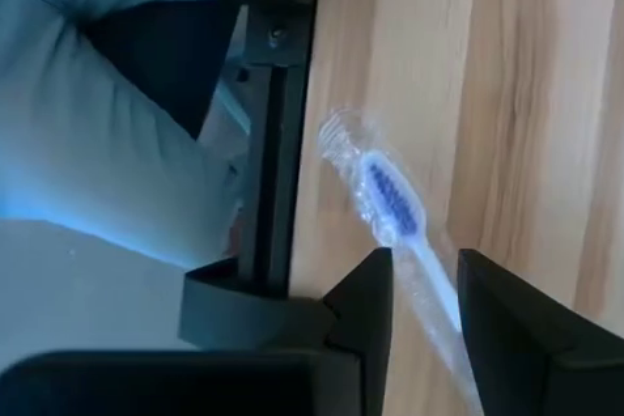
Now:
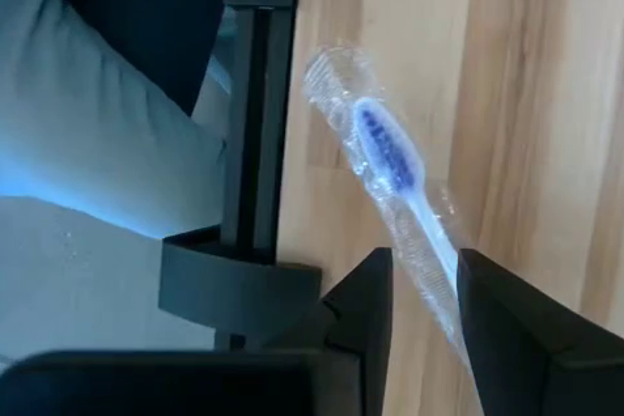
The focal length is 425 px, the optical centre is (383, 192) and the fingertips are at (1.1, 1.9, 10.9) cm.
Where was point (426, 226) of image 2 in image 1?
[429, 267]
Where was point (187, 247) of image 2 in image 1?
[207, 283]
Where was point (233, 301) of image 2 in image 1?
[249, 332]
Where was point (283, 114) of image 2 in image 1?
[296, 160]
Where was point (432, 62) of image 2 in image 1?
[432, 120]
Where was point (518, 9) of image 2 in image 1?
[509, 75]
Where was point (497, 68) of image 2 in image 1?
[491, 125]
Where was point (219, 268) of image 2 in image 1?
[236, 302]
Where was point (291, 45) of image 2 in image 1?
[304, 99]
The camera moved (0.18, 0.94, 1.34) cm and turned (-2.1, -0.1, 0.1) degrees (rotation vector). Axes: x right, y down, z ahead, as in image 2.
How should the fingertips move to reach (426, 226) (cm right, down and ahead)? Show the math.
In image 1: (429, 267)
Lens distortion: small
With the camera's turn undone = (429, 267) rotated by (2.1, 0.1, -0.1) degrees = (430, 251)
Parallax in y = 251 - 226 = 25 px
Pixels from centre = 251 - 192 = 59 px
Depth = (focal length × move down - pixels from centre × move ahead) / parallax = (425 × 0.94 - 59 × 1.34) / 25 = (399.5 - 79.06) / 25 = 320.44 / 25 = 12.8 cm
Right of the camera = (x - centre x) × depth / focal length = (426 - 383) × 12.8 / 425 = 1.3 cm
Down from the camera = (y - centre y) × depth / focal length = (226 - 192) × 12.8 / 425 = 1.0 cm
Offset = (right, down, depth) - fingertips = (1.3, 1.0, 12.8) - (1.1, 1.9, 10.9) = (0.2, -0.9, 1.9) cm
Would closing now pinch that exact spot? no
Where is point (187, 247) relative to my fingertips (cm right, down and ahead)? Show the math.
In image 1: (207, 283)
Lens distortion: small
With the camera's turn undone = (207, 283) rotated by (2.1, 0.1, -0.1) degrees = (209, 267)
Parallax in x = 209 - 187 = 22 px
Pixels from centre = 209 - 383 = -174 px
Depth = (focal length × move right - pixels from centre × move ahead) / parallax = (425 × 0.18 - (-174) × 1.34) / 22 = (76.5 - (-233.16)) / 22 = 309.66 / 22 = 14.1 cm
Right of the camera = (x - centre x) × depth / focal length = (187 - 383) × 14.1 / 425 = -6.5 cm
Down from the camera = (y - centre y) × depth / focal length = (247 - 192) × 14.1 / 425 = 1.8 cm
Offset = (right, down, depth) - fingertips = (-6.5, 1.8, 14.1) - (1.1, 1.9, 10.9) = (-7.6, -0.1, 3.2) cm
Would closing now pinch that exact spot? no
